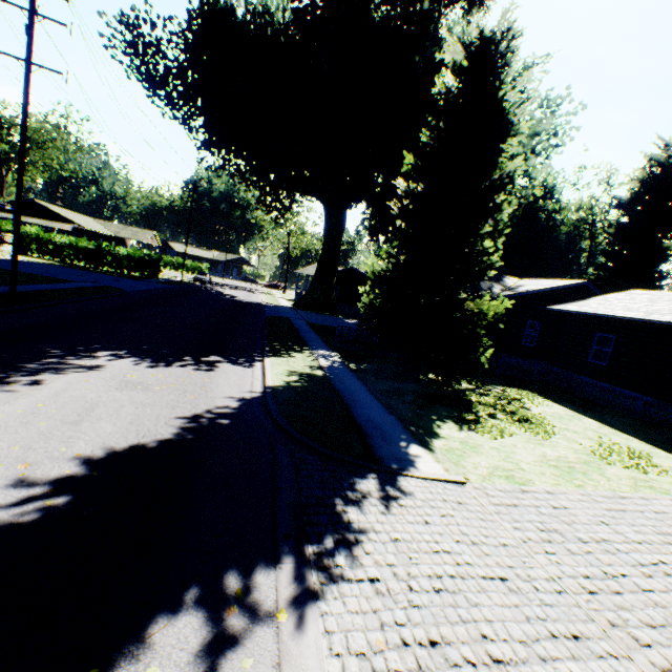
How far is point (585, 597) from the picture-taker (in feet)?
13.3

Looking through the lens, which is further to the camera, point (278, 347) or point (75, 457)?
point (278, 347)

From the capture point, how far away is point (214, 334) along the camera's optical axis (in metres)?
15.0

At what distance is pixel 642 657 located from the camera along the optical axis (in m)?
3.42

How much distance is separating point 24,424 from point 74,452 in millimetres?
1199

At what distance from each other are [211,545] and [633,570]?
5.76 metres

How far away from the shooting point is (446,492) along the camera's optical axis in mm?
5711

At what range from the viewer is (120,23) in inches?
1068

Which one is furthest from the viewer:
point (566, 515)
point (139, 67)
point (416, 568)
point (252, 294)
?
point (252, 294)

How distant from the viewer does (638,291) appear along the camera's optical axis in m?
21.0

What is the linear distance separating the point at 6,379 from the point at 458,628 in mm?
8635

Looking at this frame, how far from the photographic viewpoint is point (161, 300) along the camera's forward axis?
22266 millimetres

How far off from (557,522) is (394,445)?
295 cm

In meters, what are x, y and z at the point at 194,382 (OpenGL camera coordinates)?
(-3.61, -1.19, -8.58)

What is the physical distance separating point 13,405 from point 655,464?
15.0 meters

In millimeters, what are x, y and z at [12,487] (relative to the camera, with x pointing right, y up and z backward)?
(-3788, -1774, -3930)

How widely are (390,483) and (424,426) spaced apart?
11.6 feet

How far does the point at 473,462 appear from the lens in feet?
23.7

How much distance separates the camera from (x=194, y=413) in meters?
6.84

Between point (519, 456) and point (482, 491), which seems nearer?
point (482, 491)

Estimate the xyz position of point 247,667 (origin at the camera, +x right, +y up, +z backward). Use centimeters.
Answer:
(-69, -258, -261)

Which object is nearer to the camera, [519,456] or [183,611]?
[183,611]

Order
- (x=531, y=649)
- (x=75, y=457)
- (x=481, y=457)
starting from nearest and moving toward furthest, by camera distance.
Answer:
(x=531, y=649) < (x=75, y=457) < (x=481, y=457)
